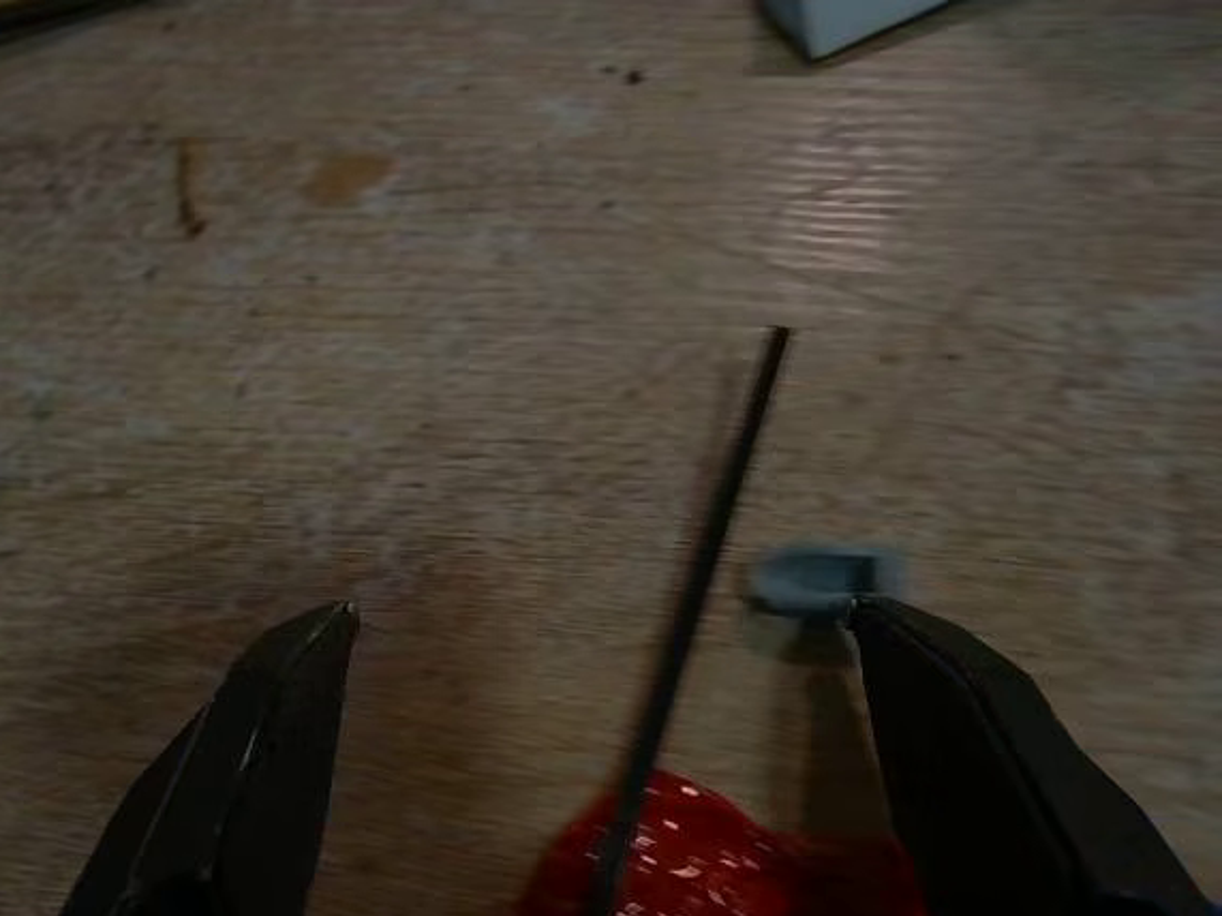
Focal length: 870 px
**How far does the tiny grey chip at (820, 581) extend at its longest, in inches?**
I'd say 0.8 inches.

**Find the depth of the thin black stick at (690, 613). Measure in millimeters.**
Maybe 117 millimeters.

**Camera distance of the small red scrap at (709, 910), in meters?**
It's roughly 0.096 meters from the lens.

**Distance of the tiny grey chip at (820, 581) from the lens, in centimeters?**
I'd say 11.7 centimeters.

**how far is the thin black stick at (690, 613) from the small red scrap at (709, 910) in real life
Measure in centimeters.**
Estimated: 3.7 centimeters.

